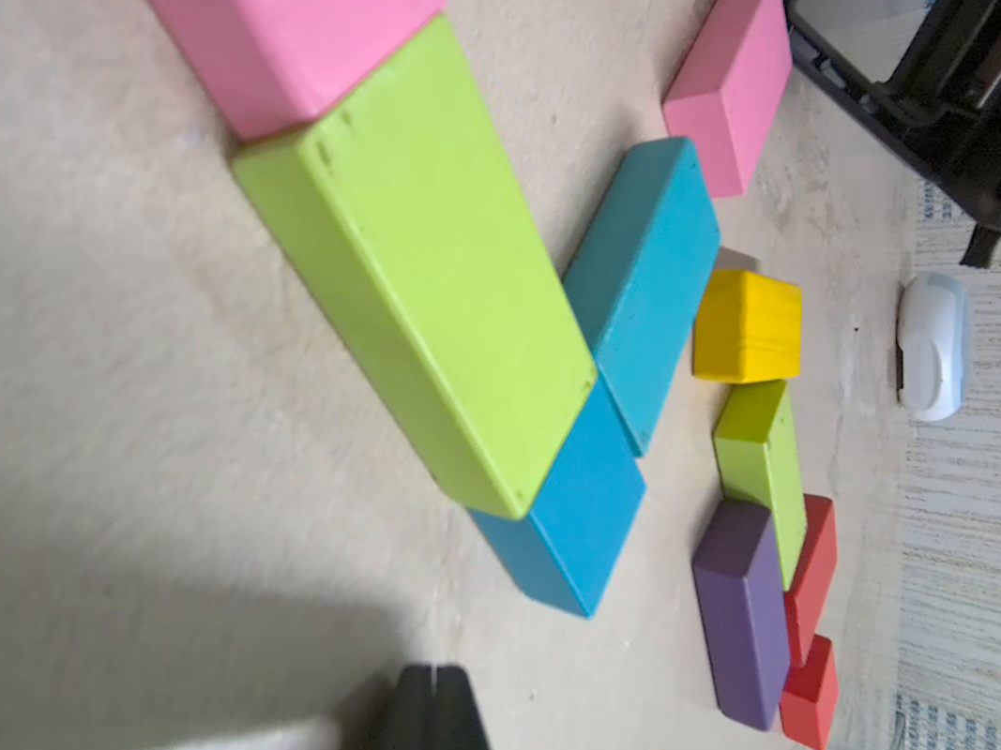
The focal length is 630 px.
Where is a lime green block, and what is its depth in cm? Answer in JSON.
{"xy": [386, 192], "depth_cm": 6.9}
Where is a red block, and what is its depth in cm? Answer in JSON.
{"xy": [811, 693], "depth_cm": 24.3}
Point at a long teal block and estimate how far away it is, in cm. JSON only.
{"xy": [635, 282], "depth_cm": 11.5}
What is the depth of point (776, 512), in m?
0.187
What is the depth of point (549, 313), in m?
0.092
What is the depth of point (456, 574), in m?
0.098
